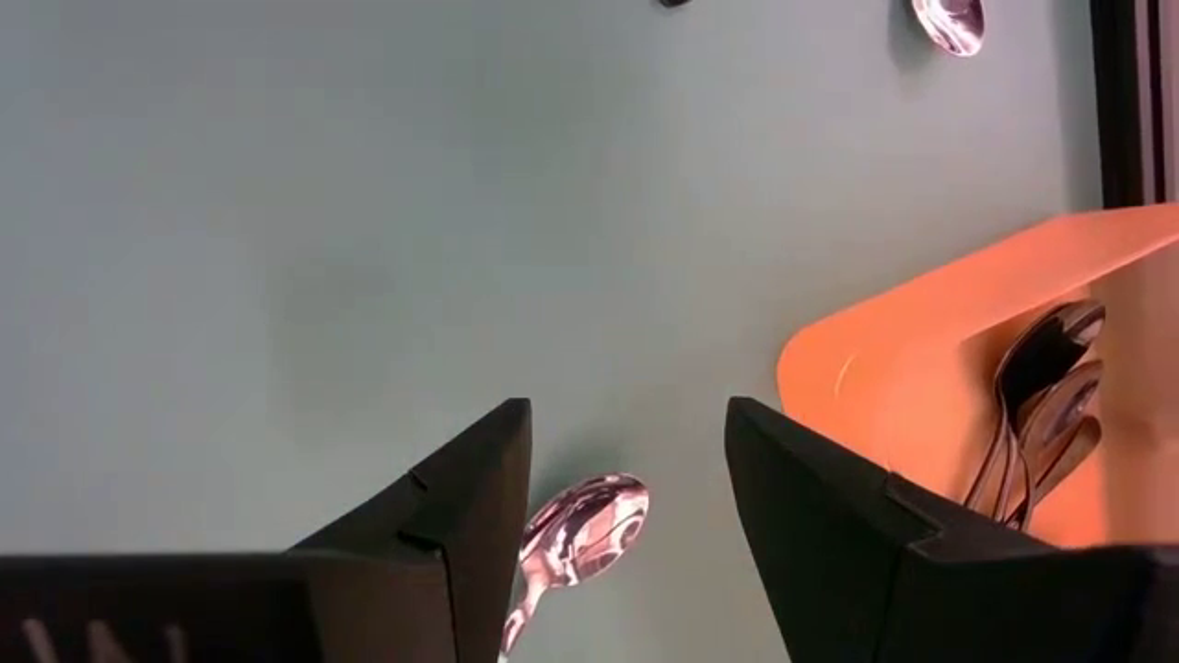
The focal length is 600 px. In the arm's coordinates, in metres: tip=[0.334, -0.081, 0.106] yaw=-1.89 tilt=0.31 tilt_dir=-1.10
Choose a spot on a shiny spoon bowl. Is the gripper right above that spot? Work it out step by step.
Shiny spoon bowl: at (581, 522)
Where the gripper would land: (549, 338)
Error right in the image ≈ 0.009 m
Error up in the image ≈ -0.065 m
Image right, in the arm's axes = (cos(yaw), sin(yaw)) = (cos(-1.89), sin(-1.89)) = (-0.314, -0.949)
Image up, in the arm's axes = (-sin(yaw), cos(yaw)) = (0.949, -0.314)
Move = error right * image right + error up * image up = 0.009 * (-0.314, -0.949) + (-0.065) * (0.949, -0.314) = (-0.065, 0.012) m
New position = tip + move = (0.334, -0.081) + (-0.065, 0.012) = (0.269, -0.069) m
Length of the move = sqrt((-0.065)^2 + 0.012^2) = 0.066 m
Lined up (within 0.02 m)? 0.066 >= 0.02, so no
